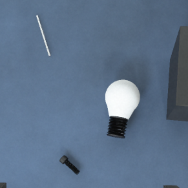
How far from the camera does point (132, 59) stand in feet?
0.76

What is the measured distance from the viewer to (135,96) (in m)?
0.20

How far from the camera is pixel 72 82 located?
0.778 feet

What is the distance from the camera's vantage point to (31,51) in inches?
10.11

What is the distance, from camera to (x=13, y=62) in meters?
0.26

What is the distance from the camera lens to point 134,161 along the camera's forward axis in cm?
20.4

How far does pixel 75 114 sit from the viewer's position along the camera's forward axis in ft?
0.74

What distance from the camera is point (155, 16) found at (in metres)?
0.24

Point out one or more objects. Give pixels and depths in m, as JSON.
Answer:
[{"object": "bulb", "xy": [120, 106], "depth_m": 0.193}, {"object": "bolt", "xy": [69, 164], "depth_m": 0.209}]

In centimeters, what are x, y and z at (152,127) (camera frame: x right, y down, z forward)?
(5.3, 3.1, 21.0)
